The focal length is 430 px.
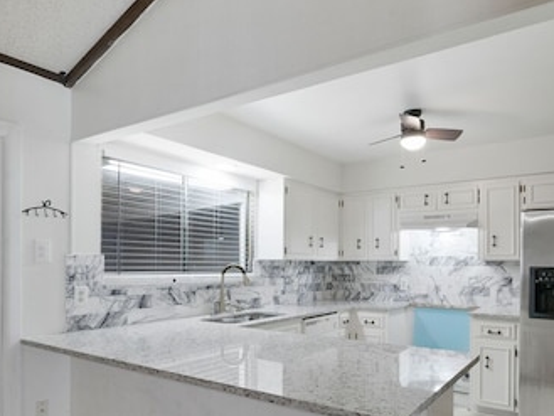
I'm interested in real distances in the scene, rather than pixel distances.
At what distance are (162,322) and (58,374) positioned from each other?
77cm

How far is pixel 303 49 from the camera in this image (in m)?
1.83

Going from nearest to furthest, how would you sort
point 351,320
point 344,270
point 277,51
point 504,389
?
point 277,51 → point 504,389 → point 351,320 → point 344,270

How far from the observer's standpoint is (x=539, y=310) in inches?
126

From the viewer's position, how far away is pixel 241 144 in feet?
12.2

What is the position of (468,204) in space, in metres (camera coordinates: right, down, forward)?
(1.93, 0.00, 4.21)

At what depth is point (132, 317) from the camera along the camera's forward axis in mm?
3057

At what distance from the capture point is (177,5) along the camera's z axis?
2.37m

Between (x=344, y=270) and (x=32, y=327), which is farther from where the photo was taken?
(x=344, y=270)

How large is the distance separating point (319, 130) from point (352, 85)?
1.00 metres

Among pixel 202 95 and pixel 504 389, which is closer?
pixel 202 95

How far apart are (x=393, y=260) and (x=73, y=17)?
3780mm

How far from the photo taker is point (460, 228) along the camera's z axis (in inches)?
170

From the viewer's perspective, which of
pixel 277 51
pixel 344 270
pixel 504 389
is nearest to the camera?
pixel 277 51

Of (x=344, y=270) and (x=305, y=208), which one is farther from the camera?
(x=344, y=270)

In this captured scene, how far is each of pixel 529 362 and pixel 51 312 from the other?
3475mm

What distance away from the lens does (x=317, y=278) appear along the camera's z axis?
202 inches

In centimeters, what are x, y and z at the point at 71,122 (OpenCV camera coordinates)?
(-126, -50, 284)

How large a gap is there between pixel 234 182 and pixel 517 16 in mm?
3022

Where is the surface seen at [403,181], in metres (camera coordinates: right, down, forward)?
(1.41, -0.26, 4.72)

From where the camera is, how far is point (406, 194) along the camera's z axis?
15.3 ft

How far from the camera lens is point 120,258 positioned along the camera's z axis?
3.19m

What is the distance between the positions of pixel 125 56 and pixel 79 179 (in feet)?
2.62
